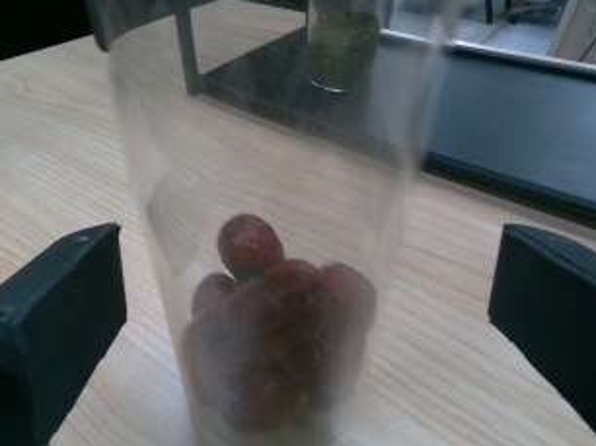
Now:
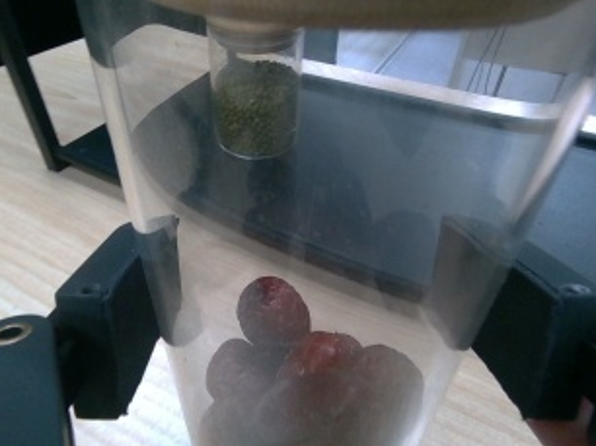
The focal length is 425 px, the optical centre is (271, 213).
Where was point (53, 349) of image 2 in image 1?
on the gripper
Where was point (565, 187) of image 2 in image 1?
out of view
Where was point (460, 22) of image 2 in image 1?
out of view
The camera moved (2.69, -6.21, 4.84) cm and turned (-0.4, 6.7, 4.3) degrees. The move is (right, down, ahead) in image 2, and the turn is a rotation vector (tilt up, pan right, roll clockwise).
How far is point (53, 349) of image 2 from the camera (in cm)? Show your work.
Match in image 1: it moves with the camera, so can't triangulate
Depth ≈ 6.0 cm
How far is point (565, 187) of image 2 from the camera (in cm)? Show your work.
Match in image 1: out of view, so can't triangulate
Depth ≈ 25.6 cm
